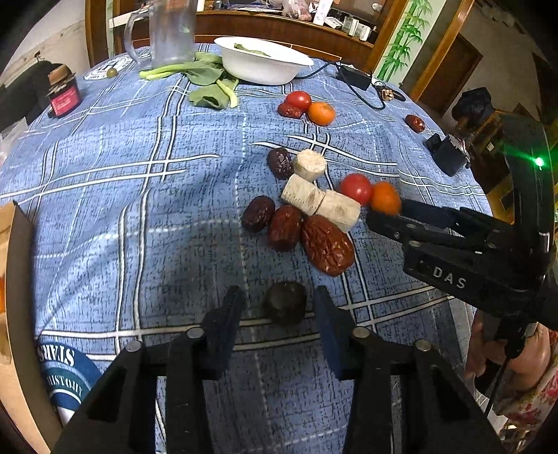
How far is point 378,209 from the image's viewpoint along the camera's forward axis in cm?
17.0

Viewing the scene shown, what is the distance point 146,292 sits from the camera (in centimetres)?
11.2

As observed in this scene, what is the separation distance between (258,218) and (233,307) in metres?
0.063

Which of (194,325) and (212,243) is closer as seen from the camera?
(194,325)

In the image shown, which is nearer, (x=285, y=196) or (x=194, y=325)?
(x=194, y=325)

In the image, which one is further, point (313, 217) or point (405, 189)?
point (405, 189)

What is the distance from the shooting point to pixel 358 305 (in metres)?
0.141

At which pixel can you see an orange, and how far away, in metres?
(385, 198), 0.166 metres

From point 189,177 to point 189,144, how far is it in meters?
0.064

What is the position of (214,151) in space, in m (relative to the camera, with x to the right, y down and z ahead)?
(-0.057, -0.075, 0.176)

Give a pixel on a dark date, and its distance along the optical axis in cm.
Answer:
[286,301], 11.7 cm

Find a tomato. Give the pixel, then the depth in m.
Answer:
(356, 188), 0.162 m

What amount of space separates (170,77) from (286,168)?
26.6 centimetres

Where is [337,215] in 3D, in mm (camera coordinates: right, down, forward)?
(42, -14, 148)

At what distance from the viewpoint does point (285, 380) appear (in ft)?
0.355

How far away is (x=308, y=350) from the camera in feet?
0.393

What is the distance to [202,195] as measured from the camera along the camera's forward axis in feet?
0.495

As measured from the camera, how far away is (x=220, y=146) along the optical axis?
0.594 feet

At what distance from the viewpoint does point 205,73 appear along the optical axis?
232 millimetres

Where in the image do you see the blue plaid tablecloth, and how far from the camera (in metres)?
(139, 209), 0.120 metres

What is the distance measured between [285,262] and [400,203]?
120mm
